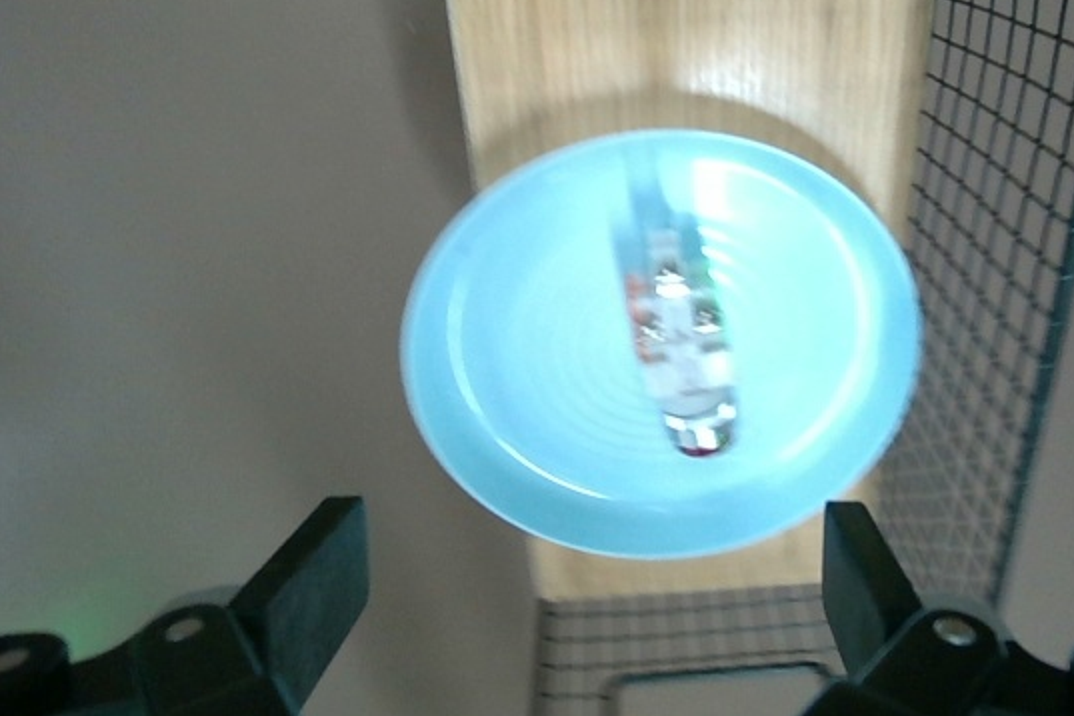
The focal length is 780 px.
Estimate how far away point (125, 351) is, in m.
0.471
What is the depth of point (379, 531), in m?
0.546
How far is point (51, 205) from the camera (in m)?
0.428
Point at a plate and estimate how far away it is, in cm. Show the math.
Pixel: (529, 401)
Opposite edges: (403, 344), (919, 344)
Apparent size = 919 - 403 = 516 px
Actual size ≈ 18.5 cm
Distance = focal length × actual size / apparent size = 780 × 18.5 / 516 = 28.0 cm
